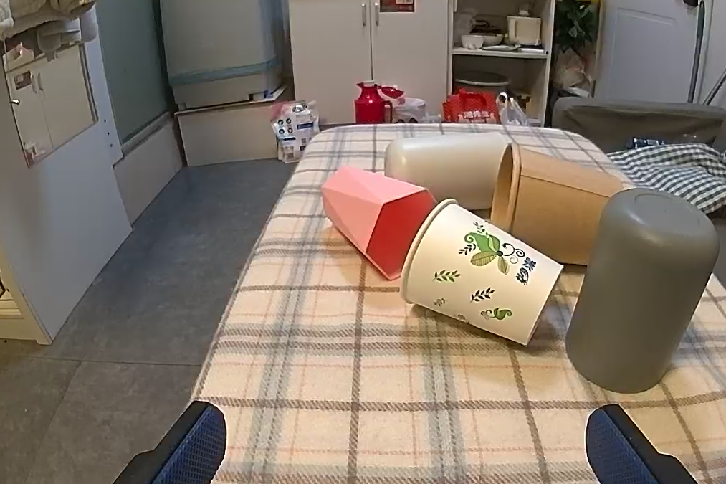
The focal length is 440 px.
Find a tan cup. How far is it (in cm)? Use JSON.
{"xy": [550, 203], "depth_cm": 28.5}
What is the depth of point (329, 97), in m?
1.851
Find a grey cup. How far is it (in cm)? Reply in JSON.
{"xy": [657, 248], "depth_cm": 18.3}
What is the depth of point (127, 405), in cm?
80.2
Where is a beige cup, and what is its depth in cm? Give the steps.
Location: (466, 271)
Opposite edges: (413, 243), (545, 304)
Span in pixels = sqrt((545 - 413)**2 + (304 - 243)**2) = 145 px
Real span ~ 8.2 cm
Depth = focal length * real span / span in pixels = 440 * 8.2 / 145 = 24.9 cm
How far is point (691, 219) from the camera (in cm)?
19.2
